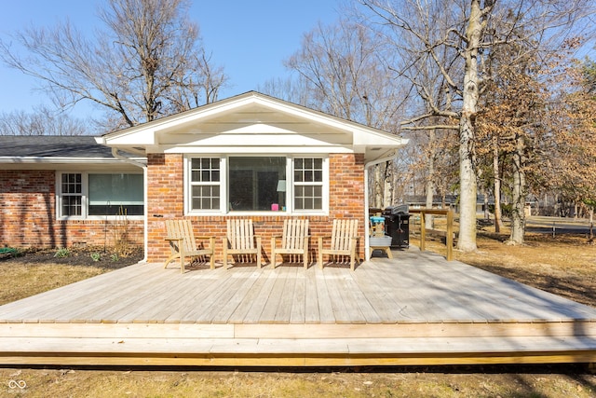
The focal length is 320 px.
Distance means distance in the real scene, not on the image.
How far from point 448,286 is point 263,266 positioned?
318 centimetres

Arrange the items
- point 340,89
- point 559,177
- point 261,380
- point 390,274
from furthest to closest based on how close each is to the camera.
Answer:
point 340,89 > point 559,177 > point 390,274 > point 261,380

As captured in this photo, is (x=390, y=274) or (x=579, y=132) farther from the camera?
(x=579, y=132)

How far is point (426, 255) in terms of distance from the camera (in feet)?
23.6

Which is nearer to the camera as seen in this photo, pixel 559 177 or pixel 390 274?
pixel 390 274

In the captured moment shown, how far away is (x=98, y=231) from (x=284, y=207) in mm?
6395

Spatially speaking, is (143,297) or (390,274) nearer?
(143,297)

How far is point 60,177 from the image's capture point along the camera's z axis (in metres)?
9.46

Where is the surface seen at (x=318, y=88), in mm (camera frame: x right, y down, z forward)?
(1457, -8062, 23516)

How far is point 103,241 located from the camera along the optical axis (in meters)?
9.44

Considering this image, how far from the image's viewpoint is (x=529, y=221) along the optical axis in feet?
98.1

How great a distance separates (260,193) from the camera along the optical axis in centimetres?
646

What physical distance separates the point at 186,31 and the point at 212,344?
20231 millimetres

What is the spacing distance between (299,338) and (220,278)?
2328 millimetres

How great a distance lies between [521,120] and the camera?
11.3 m

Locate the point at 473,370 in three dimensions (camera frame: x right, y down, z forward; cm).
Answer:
(186, 182, 343)

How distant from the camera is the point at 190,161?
252 inches

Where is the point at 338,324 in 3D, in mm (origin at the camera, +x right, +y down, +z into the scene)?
(401, 1245, 3201)

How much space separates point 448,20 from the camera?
13.8m

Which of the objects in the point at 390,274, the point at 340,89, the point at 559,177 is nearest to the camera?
the point at 390,274

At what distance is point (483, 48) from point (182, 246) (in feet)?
39.7

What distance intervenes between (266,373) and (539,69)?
42.4ft

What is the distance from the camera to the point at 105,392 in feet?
9.85
